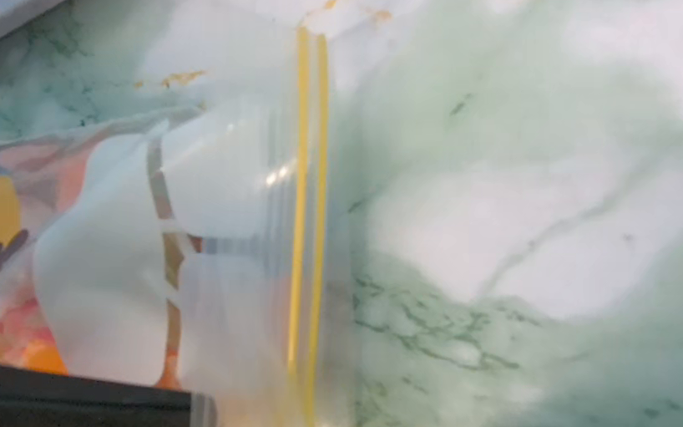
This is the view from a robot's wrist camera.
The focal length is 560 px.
Hey, which is nearer the camera, the spot at pixel (177, 37) or the spot at pixel (361, 14)? Answer: spot at pixel (361, 14)
Can you estimate how far the spot at pixel (390, 126) is from the spot at pixel (564, 299) (mm)? Number only. Answer: 44
Along the viewing direction, how far away is the spot at pixel (567, 126) (mm)? Number only. Answer: 93
Is it the spot at pixel (447, 261) or the spot at pixel (178, 14) that's closer to the camera? Answer: spot at pixel (447, 261)
What distance separates the spot at pixel (564, 299) from the camera (mm)? Number only. Answer: 93
Give the depth of the spot at pixel (390, 126) relative to the camera. (in mm) Number only. Answer: 111
